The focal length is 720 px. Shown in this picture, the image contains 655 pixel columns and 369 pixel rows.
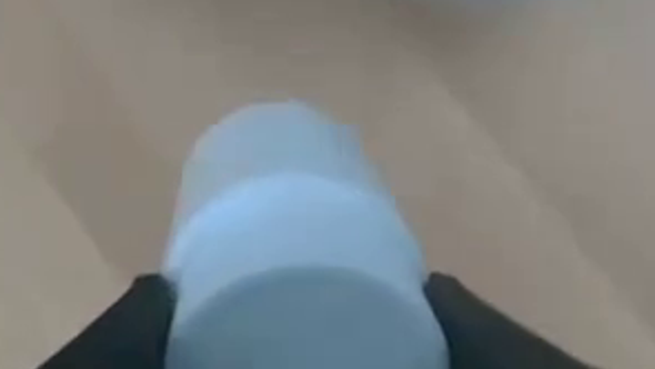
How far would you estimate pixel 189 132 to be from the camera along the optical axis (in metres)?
0.274

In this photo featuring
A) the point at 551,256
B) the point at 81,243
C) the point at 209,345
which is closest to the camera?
the point at 209,345

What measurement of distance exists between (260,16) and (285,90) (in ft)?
0.094

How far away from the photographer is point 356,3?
263mm

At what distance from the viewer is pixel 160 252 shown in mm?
279

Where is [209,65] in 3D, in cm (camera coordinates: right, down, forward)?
(-4.5, -4.5, 27.2)

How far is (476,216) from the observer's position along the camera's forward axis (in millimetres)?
262

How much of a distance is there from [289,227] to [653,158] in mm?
196

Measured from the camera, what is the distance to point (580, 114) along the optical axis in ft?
0.841

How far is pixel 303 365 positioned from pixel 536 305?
0.626ft

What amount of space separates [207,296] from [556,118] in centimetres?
19.8

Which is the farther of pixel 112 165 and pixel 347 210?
pixel 112 165

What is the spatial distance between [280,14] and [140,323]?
19.9 centimetres

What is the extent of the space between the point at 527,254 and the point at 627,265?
0.103ft

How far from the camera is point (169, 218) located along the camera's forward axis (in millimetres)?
278

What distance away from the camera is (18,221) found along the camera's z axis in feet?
0.941

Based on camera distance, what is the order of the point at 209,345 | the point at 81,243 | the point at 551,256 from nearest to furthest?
the point at 209,345 < the point at 551,256 < the point at 81,243

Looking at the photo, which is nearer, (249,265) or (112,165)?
(249,265)

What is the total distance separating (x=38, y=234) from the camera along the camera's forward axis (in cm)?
28.6

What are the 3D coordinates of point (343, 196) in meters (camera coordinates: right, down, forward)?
(0.002, 0.002, 0.102)

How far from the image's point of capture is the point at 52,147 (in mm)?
283

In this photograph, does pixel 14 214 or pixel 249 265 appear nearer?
pixel 249 265

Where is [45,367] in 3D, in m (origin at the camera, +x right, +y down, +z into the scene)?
(-0.030, 0.019, 0.071)
